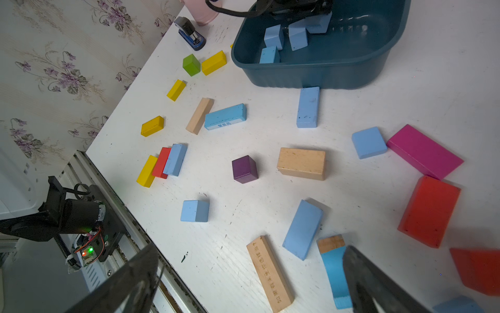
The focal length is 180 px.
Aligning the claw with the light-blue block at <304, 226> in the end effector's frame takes 6.5 cm to the right and 8.1 cm down.
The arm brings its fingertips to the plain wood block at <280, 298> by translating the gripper 3.3 cm to the right, 13.9 cm down and 5.0 cm forward.
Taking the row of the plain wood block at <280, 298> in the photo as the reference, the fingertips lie above it.
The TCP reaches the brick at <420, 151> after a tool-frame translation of 18.7 cm to the right, 0.5 cm up and 11.5 cm forward.
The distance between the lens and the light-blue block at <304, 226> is 21.6 cm.
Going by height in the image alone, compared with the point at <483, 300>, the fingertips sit higher.
